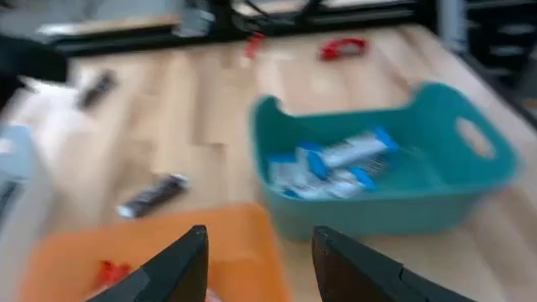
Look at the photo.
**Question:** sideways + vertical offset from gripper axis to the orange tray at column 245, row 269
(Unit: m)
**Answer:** 0.001 m to the right, 0.117 m down.

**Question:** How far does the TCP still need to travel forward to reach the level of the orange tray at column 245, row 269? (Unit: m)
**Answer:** About 0.151 m.

